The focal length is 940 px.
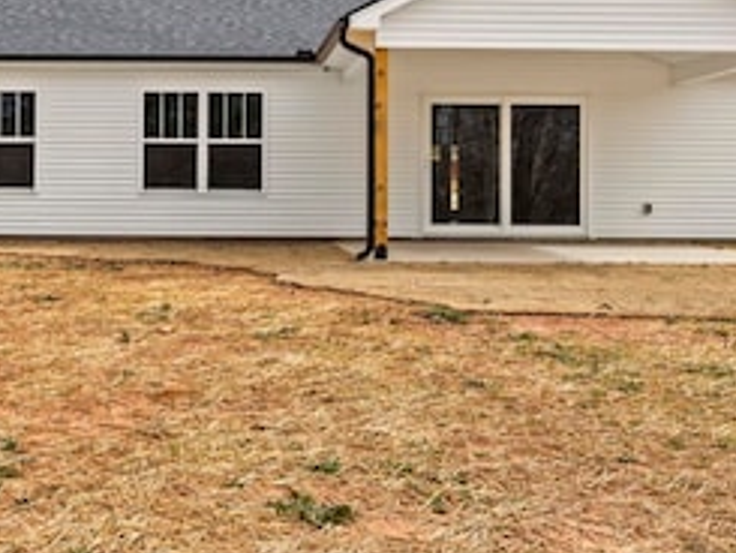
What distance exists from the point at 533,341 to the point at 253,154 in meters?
8.51

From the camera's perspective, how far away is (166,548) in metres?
3.15

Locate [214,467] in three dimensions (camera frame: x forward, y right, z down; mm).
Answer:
(4028, -664, 801)

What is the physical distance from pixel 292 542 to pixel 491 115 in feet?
42.0

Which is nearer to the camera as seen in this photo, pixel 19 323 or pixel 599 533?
pixel 599 533

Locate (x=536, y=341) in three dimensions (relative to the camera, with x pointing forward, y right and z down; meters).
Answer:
(7.21, 1.18, 0.44)

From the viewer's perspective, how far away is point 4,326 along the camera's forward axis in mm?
7062

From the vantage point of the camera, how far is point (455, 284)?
10109mm

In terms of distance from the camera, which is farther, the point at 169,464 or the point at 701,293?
the point at 701,293

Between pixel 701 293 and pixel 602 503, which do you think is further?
pixel 701 293

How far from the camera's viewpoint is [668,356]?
687 cm

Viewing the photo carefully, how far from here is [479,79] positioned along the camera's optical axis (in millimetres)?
15121

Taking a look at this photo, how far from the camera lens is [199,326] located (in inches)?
289

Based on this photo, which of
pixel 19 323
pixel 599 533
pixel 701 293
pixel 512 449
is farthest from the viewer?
pixel 701 293

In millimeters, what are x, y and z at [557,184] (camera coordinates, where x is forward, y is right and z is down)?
(15717, 2952, -1522)

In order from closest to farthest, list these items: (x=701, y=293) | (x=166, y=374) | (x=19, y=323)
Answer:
1. (x=166, y=374)
2. (x=19, y=323)
3. (x=701, y=293)

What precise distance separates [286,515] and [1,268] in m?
8.08

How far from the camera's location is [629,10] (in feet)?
39.5

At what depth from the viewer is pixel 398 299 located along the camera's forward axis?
8.99 m

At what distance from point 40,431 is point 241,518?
57.4 inches

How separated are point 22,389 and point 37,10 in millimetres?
11798

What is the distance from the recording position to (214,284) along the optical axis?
32.4 ft

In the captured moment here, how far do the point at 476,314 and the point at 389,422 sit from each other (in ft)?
11.6
